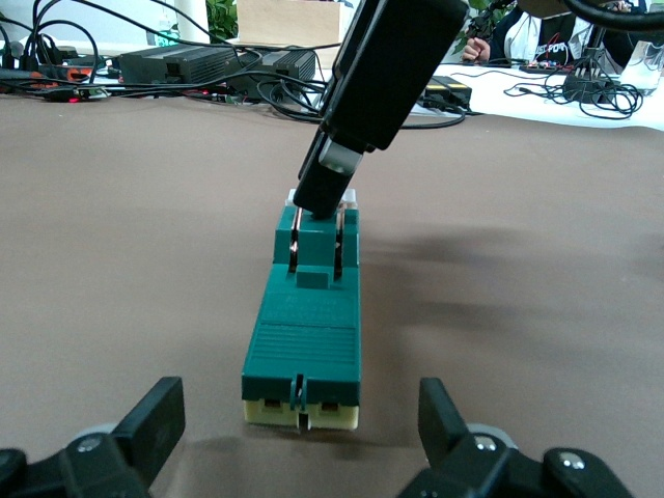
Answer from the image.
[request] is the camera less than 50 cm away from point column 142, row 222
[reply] Yep.
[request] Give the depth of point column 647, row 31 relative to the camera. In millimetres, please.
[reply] Approximately 159 mm.
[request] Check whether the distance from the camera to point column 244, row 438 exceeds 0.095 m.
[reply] Yep.
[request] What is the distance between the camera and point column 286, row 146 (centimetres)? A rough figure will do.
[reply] Approximately 45 cm.
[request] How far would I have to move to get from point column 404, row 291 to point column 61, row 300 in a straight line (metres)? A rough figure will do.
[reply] Approximately 0.19 m.
